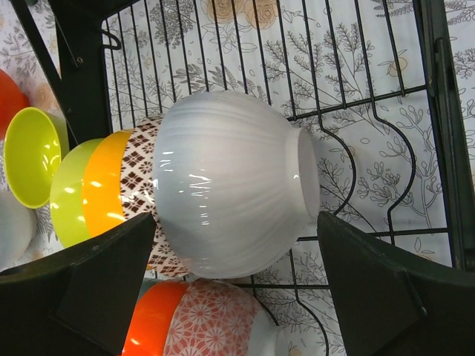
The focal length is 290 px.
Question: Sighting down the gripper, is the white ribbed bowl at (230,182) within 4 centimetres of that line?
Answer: yes

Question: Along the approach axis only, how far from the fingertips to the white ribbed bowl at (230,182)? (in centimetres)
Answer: 0.6 centimetres.

